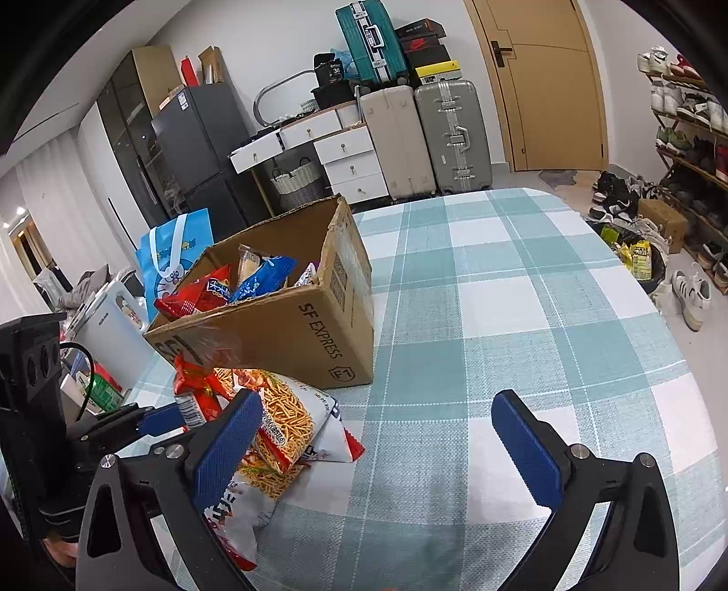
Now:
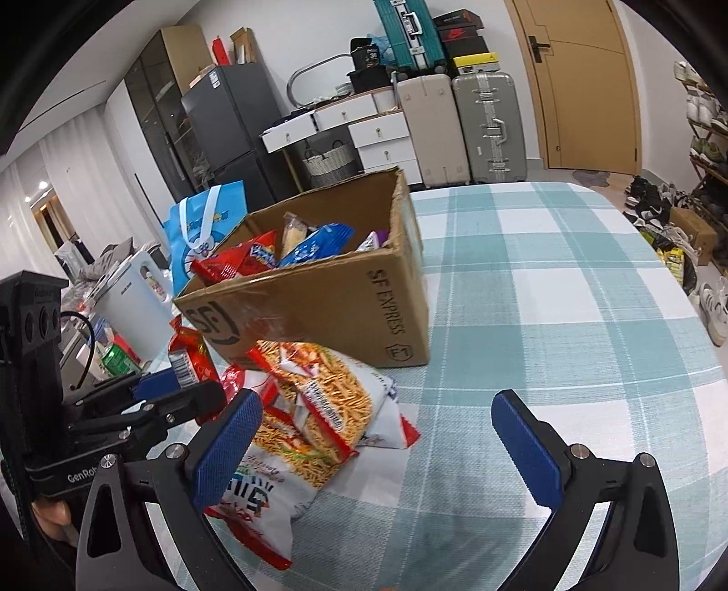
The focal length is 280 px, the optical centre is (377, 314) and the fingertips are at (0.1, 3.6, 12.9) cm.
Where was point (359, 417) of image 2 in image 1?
[299, 433]
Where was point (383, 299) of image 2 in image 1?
[316, 329]
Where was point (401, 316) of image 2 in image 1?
[335, 342]
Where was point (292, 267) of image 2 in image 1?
[236, 304]
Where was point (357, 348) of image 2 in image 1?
[303, 371]
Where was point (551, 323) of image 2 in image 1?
[495, 334]
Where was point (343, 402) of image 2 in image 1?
[285, 421]
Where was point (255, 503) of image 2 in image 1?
[219, 512]
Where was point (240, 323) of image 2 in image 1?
[201, 353]
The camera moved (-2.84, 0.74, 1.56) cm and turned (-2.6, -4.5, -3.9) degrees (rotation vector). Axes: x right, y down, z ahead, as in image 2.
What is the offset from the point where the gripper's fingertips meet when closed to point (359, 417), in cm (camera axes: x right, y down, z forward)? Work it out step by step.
In image 1: (299, 433)
Lens distortion: too large to triangulate
Estimated depth ≈ 13.4 cm
Right of the camera ≈ -0.9 cm
Down from the camera ≈ 5.2 cm
From the fingertips = (right, down, depth) − fingertips = (-0.9, 5.2, 13.4) − (0.1, 3.6, 12.9) = (-1.0, 1.6, 0.5) cm
Between the fingers? maybe
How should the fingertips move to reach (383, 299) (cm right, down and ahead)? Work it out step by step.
In image 1: (316, 329)
Lens distortion: small
With the camera's turn undone = (316, 329) rotated by (2.6, 4.5, 3.9) degrees = (338, 313)
Disparity in x = 338 − 383 = -45 px
Pixels from centre = 338 − 377 = -39 px
Depth = (focal length × move right − pixels from centre × move ahead) ÷ disparity = (280 × (-2.84) − (-39) × 1.56) ÷ (-45) = (-795.2 − (-60.84)) ÷ (-45) = -734.36 ÷ (-45) = 16.3 cm
Right of the camera = (x − centre x) × depth ÷ focal length = (383 − 377) × 16.3 ÷ 280 = 0.3 cm
Down from the camera = (y − centre y) × depth ÷ focal length = (299 − 314) × 16.3 ÷ 280 = -0.9 cm
From the fingertips = (right, down, depth) − fingertips = (0.3, -0.9, 16.3) − (0.1, 3.6, 12.9) = (0.2, -4.5, 3.4) cm
Between the fingers? no
